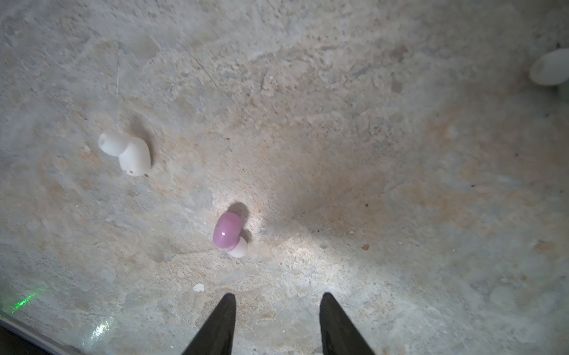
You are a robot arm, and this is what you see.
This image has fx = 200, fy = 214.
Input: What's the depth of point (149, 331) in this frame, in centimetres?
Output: 16.6cm
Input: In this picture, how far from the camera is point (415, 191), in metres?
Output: 0.107m
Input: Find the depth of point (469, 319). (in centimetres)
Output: 12.1cm
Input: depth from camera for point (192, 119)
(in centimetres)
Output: 11.5cm
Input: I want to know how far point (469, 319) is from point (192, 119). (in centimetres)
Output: 20.0cm
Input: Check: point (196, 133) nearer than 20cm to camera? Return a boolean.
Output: True
